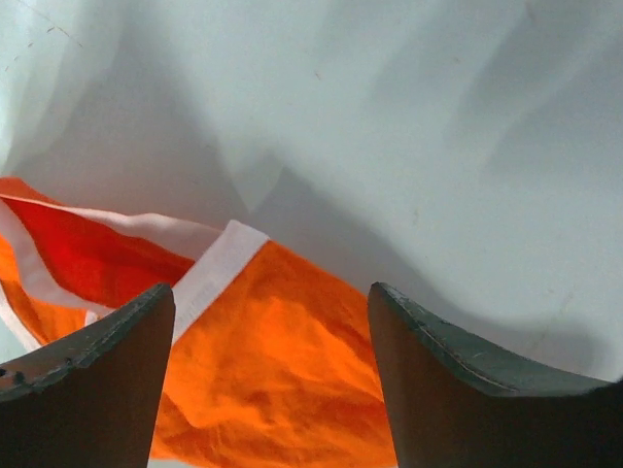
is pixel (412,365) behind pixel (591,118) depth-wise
no
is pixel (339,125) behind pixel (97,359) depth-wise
yes
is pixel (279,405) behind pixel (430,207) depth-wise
yes
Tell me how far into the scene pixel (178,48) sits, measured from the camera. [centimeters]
Somewhere near 21.1 cm.
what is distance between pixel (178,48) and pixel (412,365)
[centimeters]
roughly 18.4 cm
